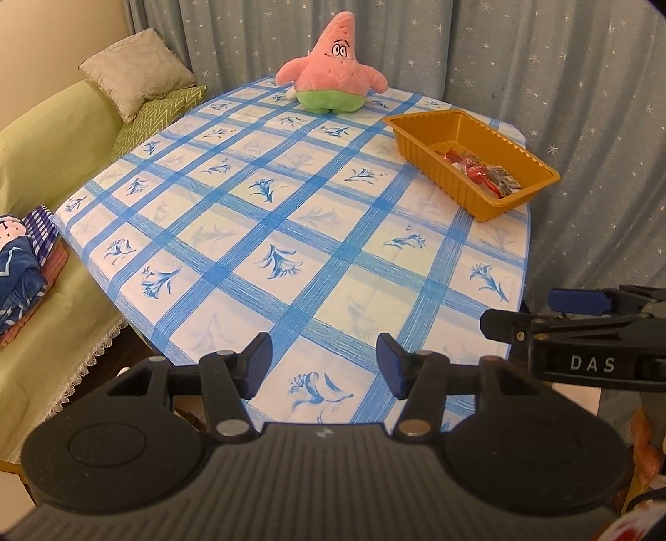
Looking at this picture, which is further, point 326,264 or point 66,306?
point 66,306

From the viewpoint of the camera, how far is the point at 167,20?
0.99 metres

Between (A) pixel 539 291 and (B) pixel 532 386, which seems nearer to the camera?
(B) pixel 532 386

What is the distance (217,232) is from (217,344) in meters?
0.17

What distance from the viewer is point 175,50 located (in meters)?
1.12

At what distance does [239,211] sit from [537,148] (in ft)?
2.79

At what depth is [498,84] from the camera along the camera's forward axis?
26.70 inches

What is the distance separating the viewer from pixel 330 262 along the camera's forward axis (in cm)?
37.4

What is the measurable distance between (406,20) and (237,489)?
954 mm

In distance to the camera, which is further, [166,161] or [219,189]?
[166,161]

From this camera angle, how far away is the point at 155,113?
3.233ft

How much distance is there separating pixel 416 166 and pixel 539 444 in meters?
0.51

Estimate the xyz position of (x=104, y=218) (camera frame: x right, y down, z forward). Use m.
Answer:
(-0.384, -0.079, 0.441)

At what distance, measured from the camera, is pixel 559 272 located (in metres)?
0.93

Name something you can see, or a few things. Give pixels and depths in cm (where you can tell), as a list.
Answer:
- snacks [483, 173]: 46.9 cm
- green sofa [46, 142]

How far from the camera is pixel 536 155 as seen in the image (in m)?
0.73

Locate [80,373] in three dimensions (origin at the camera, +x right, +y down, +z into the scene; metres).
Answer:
(-0.898, 0.406, 0.828)

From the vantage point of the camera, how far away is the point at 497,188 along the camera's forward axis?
42.5 cm
